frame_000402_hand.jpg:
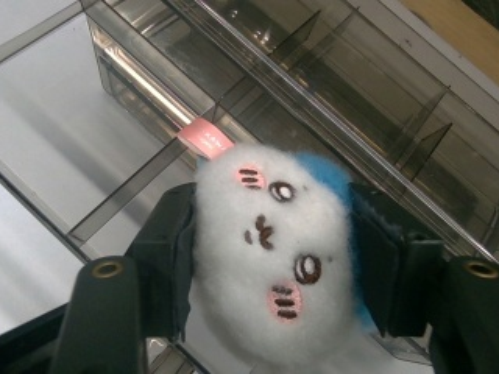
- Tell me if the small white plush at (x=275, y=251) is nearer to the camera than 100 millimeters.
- yes
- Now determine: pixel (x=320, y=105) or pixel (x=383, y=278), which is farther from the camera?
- pixel (x=320, y=105)
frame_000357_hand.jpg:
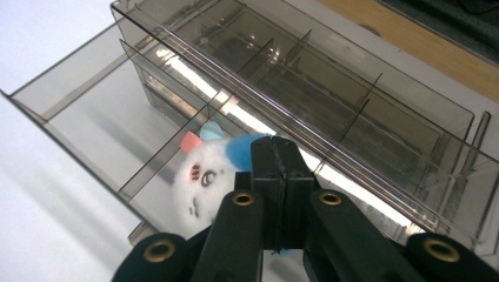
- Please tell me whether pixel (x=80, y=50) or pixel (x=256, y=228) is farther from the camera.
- pixel (x=80, y=50)
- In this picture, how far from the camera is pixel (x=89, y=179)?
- approximately 205 millimeters
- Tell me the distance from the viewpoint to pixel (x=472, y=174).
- approximately 150 millimeters
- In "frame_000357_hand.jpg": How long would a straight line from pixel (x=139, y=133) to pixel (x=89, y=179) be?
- approximately 53 millimeters
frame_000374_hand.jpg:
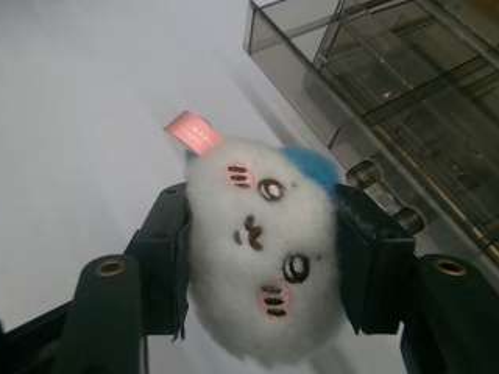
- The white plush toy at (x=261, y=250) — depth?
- approximately 74 millimeters
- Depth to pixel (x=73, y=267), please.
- approximately 183 millimeters
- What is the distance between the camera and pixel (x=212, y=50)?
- approximately 285 millimeters
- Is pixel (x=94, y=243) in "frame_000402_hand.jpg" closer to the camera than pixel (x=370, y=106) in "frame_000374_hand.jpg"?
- yes
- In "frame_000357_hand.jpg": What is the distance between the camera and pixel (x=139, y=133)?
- approximately 227 millimeters
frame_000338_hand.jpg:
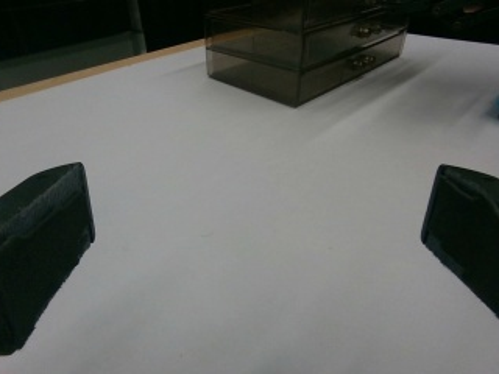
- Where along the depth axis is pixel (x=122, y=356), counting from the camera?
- approximately 139 millimeters
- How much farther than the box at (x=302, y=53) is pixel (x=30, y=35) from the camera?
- approximately 1218 millimeters
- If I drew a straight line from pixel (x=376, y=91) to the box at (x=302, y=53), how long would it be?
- approximately 117 millimeters
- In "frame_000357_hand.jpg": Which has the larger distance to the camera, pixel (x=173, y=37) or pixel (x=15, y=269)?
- pixel (x=15, y=269)
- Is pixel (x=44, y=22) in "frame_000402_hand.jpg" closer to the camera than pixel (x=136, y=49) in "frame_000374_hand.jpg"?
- yes
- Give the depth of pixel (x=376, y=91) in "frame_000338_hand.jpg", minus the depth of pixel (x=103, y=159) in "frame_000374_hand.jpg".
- 160 millimeters
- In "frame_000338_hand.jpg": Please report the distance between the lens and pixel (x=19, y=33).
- approximately 1495 millimeters
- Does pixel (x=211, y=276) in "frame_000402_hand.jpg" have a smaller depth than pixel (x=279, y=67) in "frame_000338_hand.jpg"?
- yes
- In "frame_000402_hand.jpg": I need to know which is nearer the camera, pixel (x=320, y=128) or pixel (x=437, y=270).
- pixel (x=437, y=270)
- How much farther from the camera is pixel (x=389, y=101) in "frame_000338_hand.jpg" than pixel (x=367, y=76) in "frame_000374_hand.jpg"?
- 136 millimeters
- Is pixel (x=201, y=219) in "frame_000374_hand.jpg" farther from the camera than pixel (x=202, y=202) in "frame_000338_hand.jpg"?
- no
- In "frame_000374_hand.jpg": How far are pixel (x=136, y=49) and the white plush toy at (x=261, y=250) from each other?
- approximately 253 millimeters
